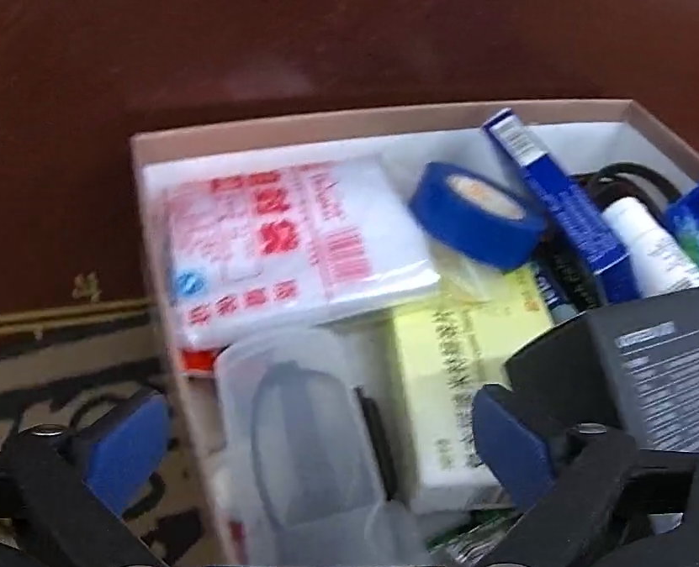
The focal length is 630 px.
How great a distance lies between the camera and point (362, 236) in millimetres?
233

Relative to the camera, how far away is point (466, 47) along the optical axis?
1.001ft

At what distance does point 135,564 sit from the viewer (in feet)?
0.21

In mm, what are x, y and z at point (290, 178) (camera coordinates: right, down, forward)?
(-24, -43, 255)

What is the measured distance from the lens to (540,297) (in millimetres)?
236

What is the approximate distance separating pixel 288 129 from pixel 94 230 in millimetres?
109

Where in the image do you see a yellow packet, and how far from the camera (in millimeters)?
(453, 375), 211 millimeters

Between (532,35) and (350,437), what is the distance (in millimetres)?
241

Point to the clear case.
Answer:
(306, 443)

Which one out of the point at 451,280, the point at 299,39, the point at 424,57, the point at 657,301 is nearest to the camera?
the point at 657,301

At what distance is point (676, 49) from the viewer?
360mm

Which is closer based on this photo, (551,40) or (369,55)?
(369,55)

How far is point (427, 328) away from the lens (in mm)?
224

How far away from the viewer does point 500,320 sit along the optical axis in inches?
8.95

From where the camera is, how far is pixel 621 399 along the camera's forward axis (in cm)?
15.0

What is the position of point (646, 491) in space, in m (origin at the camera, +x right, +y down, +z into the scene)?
(0.044, 0.031, 0.082)

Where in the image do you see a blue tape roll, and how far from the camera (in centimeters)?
(474,216), 23.7 centimeters

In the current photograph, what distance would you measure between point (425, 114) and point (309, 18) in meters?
0.08

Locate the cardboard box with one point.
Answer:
(382,119)

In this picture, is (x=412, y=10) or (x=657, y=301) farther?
(x=412, y=10)

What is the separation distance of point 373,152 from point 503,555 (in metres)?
0.26

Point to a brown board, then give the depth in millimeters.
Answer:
[45, 81], 237 millimeters
